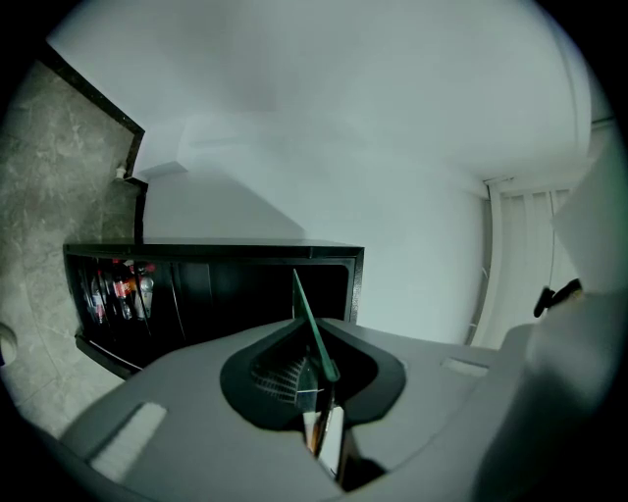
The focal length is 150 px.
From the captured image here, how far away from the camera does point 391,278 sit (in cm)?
77.0

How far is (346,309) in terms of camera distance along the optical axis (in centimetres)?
29.0

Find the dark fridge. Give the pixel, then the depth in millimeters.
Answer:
[216,283], 523 millimeters

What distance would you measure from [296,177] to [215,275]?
54.9 centimetres

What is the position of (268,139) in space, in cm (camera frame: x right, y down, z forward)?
(-20.9, -51.9, 59.1)

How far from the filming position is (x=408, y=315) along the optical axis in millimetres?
816

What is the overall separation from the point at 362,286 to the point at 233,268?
62.0cm

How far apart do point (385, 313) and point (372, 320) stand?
89 mm

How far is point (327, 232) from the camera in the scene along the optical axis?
0.697 metres

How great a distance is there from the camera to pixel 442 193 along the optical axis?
2.605 feet

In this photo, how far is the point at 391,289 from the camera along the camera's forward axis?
2.544ft

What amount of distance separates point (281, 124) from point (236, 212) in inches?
18.88

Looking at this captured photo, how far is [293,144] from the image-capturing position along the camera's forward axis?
0.623 meters

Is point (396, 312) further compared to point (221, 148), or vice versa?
point (396, 312)

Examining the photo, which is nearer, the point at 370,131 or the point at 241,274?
the point at 241,274

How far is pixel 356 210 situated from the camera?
708 millimetres

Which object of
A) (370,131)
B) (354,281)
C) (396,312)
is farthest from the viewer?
(396,312)

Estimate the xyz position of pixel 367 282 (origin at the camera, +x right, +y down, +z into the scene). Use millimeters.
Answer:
(289, 178, 746)

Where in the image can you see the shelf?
(306, 315)
